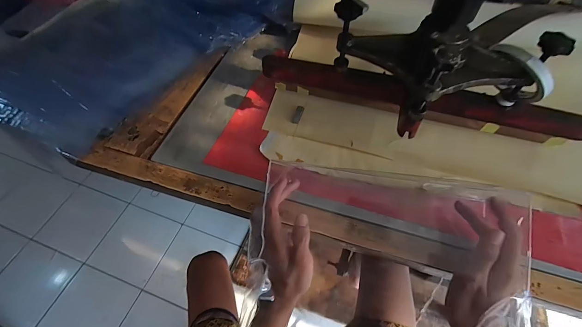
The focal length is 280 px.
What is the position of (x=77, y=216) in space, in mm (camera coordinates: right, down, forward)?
(-998, 250, 1348)

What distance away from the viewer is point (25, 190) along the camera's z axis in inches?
57.73

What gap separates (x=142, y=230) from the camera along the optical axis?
4.261 ft

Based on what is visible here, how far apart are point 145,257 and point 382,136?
46.70 inches

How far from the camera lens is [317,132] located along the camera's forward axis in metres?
0.47

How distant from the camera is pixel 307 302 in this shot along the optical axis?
3.666 feet

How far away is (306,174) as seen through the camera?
1.382 feet

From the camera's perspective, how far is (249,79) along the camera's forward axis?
1.806ft

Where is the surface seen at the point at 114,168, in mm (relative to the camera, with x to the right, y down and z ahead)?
(-271, 8, 441)

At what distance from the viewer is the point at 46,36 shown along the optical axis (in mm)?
593

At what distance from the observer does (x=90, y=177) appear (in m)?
1.43

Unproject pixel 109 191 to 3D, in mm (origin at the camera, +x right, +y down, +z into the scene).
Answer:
(-882, 138, 1399)

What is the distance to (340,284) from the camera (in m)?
1.16

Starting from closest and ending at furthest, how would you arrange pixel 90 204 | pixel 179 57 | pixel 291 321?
pixel 179 57 < pixel 291 321 < pixel 90 204

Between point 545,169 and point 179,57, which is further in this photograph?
point 179,57

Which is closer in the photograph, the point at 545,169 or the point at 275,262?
the point at 275,262

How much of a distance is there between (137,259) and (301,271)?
3.789 feet

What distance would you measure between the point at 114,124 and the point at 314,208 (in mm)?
359

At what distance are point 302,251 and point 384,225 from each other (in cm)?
12.4

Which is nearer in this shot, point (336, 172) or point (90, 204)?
point (336, 172)

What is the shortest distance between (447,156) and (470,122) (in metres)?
0.07

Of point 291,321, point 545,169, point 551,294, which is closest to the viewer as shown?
point 551,294

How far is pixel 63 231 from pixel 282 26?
4.518ft
